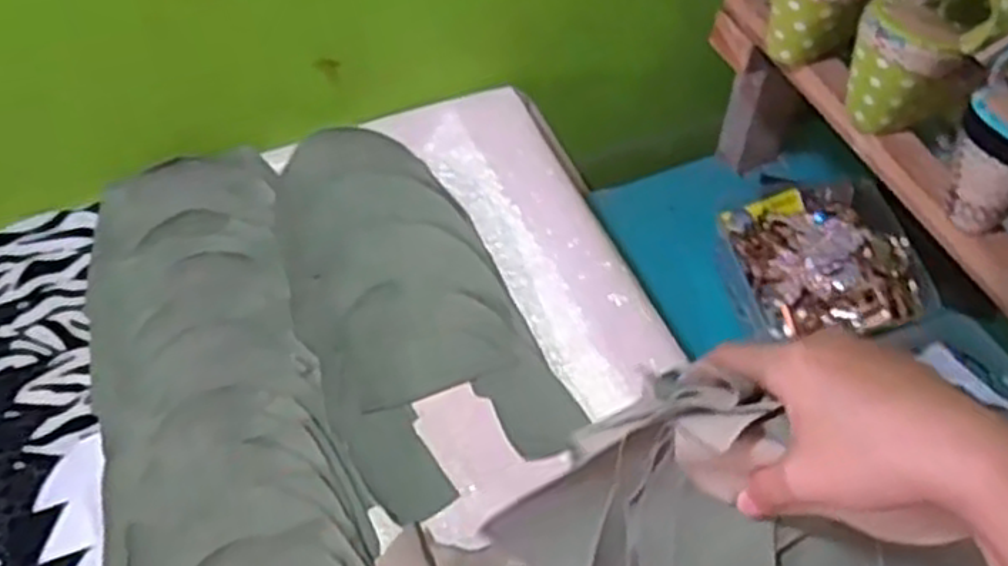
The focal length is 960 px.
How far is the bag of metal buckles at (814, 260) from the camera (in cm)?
82.8
